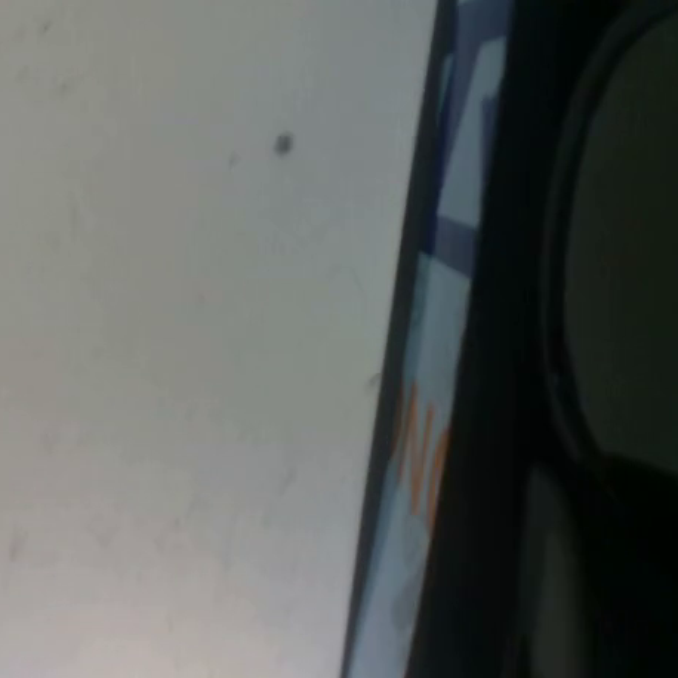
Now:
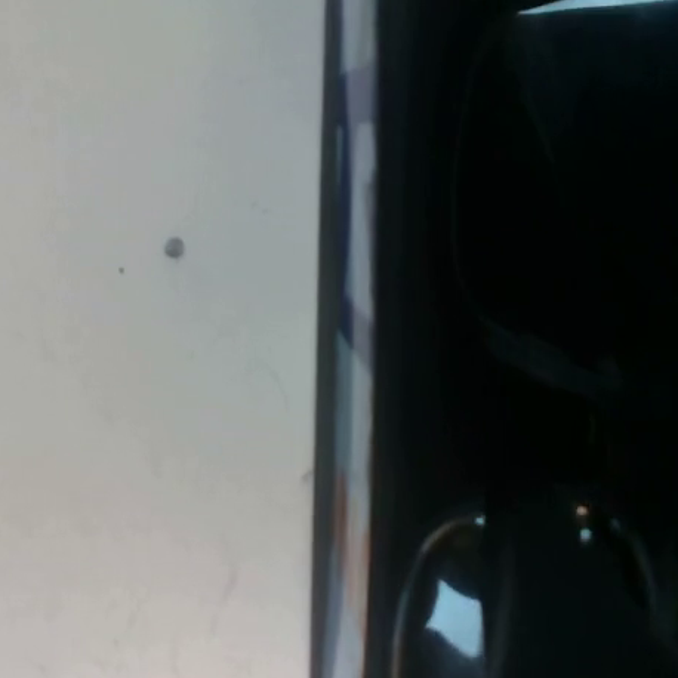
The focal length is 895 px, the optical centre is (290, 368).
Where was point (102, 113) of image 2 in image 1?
[232, 9]
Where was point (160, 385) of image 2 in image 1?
[252, 274]
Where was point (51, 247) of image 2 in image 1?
[168, 132]
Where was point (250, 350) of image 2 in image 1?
[340, 249]
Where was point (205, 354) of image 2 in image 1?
[297, 249]
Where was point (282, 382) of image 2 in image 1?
[365, 283]
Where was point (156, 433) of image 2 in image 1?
[243, 319]
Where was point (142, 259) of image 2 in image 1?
[251, 152]
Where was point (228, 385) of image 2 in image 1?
[315, 281]
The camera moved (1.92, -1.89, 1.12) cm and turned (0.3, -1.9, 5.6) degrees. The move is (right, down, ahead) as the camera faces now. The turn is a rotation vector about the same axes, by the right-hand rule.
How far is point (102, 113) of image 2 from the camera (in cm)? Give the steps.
In image 1: (232, 9)
Lens distortion: small
With the camera's turn undone = (232, 9) rotated by (-0.3, 1.9, -5.6) degrees = (227, 21)
Disparity in x = 227 - 102 = 125 px
Pixels from centre = 227 - 290 = -63 px
Depth = (focal length * move right - pixels from centre * move ahead) / disparity = (895 * 1.92 - (-63) * 1.12) / 125 = (1718.4 - (-70.56)) / 125 = 1788.96 / 125 = 14.3 cm
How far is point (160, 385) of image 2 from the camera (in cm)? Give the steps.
In image 1: (252, 274)
Lens distortion: small
With the camera's turn undone = (252, 274) rotated by (-0.3, 1.9, -5.6) degrees = (273, 282)
Disparity in x = 273 - 160 = 113 px
Pixels from centre = 273 - 290 = -17 px
Depth = (focal length * move right - pixels from centre * move ahead) / disparity = (895 * 1.92 - (-17) * 1.12) / 113 = (1718.4 - (-19.04)) / 113 = 1737.44 / 113 = 15.4 cm
